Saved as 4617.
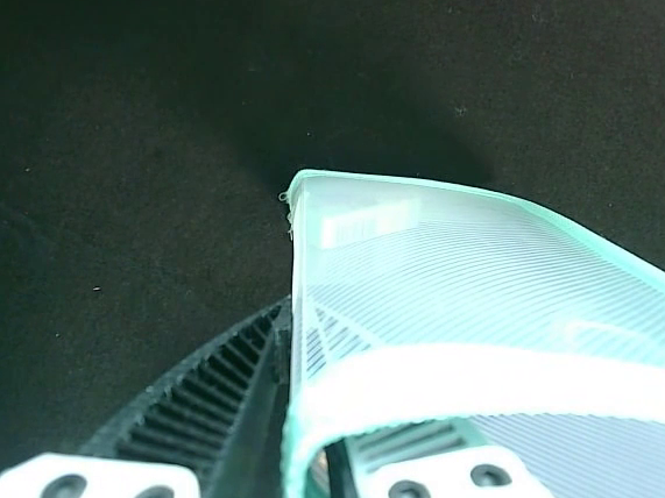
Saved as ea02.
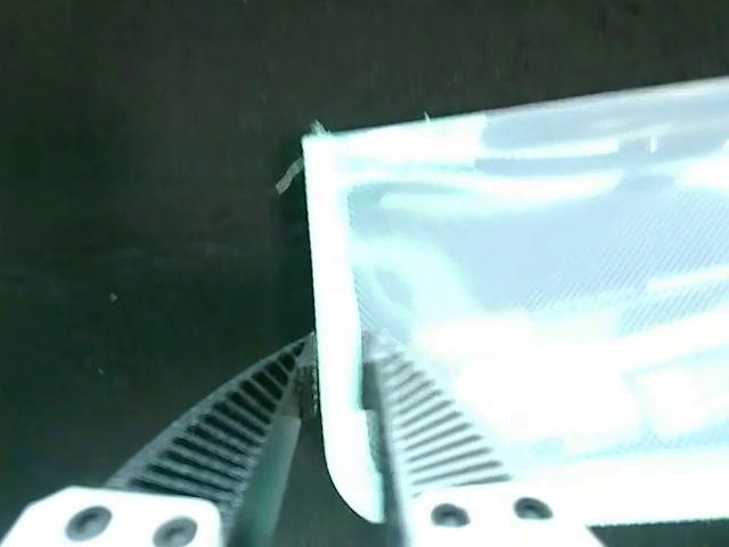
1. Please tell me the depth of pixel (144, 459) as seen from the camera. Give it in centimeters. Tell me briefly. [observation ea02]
In camera coordinates, pixel (144, 459) has a depth of 8.6 centimetres.
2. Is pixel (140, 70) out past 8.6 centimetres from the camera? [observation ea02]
Yes
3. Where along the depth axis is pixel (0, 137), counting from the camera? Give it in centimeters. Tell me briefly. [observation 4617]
The camera is separated from pixel (0, 137) by 20.7 centimetres.
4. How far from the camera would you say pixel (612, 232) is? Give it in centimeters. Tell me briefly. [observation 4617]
Relative to the camera, pixel (612, 232) sits at a depth of 24.2 centimetres.
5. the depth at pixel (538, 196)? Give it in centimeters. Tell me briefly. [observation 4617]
The estimated depth of pixel (538, 196) from the camera is 23.4 centimetres.
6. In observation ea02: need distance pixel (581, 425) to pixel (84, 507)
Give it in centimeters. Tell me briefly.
The 3D distance between pixel (581, 425) and pixel (84, 507) comes to 13.6 centimetres.
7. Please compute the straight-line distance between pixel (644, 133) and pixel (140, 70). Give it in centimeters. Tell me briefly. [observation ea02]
Pixel (644, 133) and pixel (140, 70) sit about 17.2 centimetres from each other.
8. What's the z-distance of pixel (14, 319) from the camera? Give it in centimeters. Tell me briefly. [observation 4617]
Relative to the camera, pixel (14, 319) sits at a depth of 22.5 centimetres.
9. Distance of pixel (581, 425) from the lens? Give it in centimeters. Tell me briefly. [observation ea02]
From the lens, pixel (581, 425) is about 15.6 centimetres away.
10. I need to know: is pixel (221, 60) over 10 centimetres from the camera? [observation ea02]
Yes
